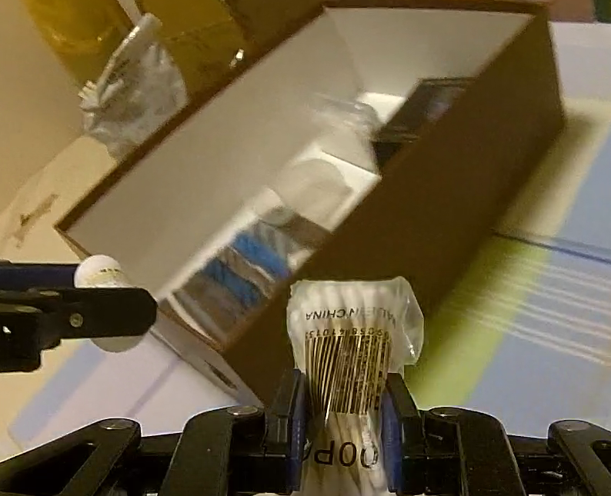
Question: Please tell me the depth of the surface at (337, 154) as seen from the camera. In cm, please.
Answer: 53.2 cm

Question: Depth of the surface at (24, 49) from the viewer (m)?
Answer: 1.497 m

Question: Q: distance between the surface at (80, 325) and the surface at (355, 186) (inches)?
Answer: 13.8 in

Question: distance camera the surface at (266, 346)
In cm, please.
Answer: 27.3 cm

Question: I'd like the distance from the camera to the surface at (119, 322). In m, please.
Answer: 0.189 m

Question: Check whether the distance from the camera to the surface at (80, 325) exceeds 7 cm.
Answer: Yes

